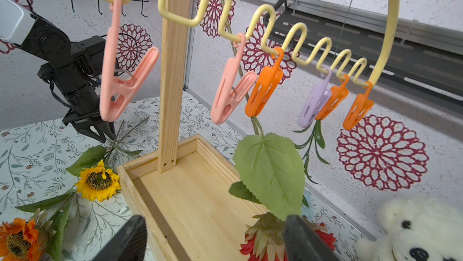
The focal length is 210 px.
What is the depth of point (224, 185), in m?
0.53
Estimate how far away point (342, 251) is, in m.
0.46
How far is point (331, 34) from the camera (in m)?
0.45
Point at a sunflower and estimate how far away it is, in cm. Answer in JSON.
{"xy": [98, 185], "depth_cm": 45.3}
